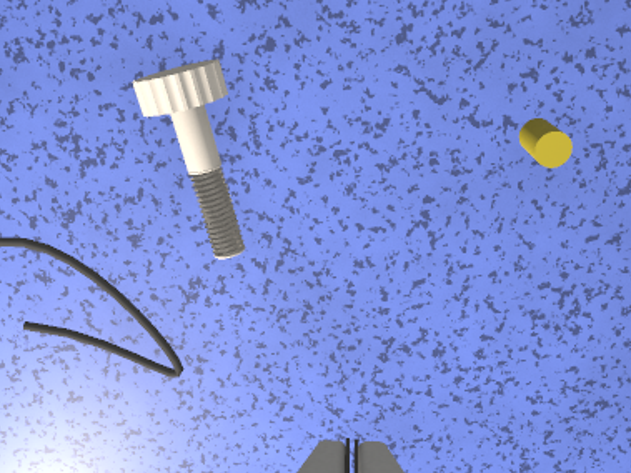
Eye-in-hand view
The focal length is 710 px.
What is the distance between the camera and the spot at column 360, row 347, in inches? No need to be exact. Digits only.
15

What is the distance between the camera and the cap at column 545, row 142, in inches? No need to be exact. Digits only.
12

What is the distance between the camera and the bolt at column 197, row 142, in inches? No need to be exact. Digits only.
12

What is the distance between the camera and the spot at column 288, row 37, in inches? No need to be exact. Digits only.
13

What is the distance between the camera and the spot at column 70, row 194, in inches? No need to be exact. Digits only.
14

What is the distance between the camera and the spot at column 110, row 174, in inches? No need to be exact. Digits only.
14

